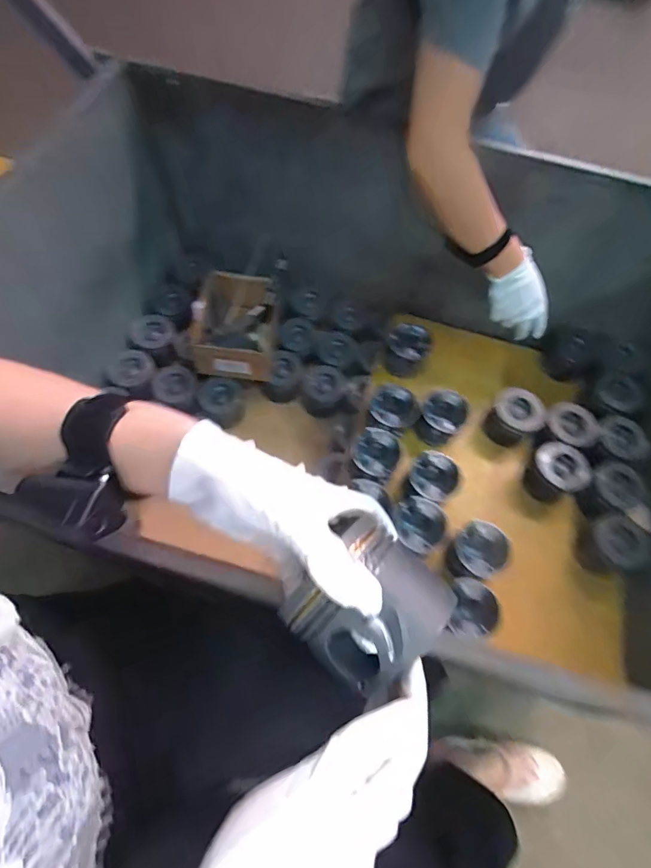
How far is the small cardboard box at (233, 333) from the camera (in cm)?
94.8
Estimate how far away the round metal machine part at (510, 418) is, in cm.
87.7
